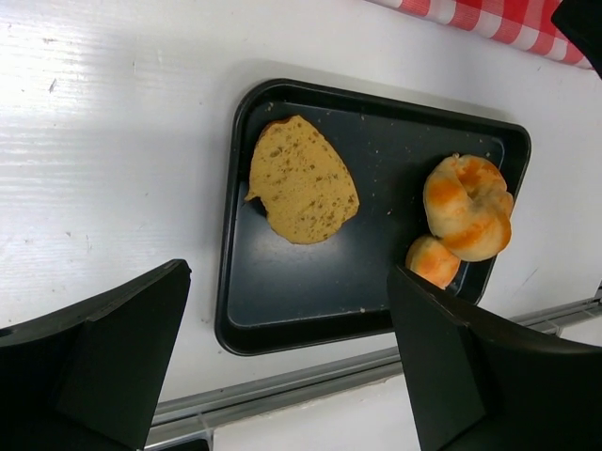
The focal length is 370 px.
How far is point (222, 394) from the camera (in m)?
0.374
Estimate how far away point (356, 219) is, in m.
0.365
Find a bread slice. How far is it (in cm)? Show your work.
Position in the image: (301, 180)
Endpoints: (266, 212), (333, 149)
Span in the image = sqrt((333 - 266)**2 + (212 - 149)**2) = 92 px
True span ~ 7.5 cm
Depth = focal length * true span / span in the image = 370 * 7.5 / 92 = 30.2 cm
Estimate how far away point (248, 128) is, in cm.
28.7
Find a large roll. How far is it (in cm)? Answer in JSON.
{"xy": [467, 207], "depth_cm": 35.7}
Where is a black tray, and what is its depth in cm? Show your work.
Position in the image: (310, 310)
Endpoints: (344, 339), (389, 98)
Span in the image = sqrt((389 - 344)**2 + (339 - 98)**2) = 245 px
True span ~ 23.9 cm
Depth = focal length * true span / span in the image = 370 * 23.9 / 245 = 36.1 cm
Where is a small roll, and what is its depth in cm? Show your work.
Position in the image: (433, 260)
Endpoints: (410, 246), (456, 274)
Span in the image = sqrt((456 - 410)**2 + (274 - 246)**2) = 54 px
True span ~ 6.1 cm
Depth = focal length * true span / span in the image = 370 * 6.1 / 54 = 41.8 cm
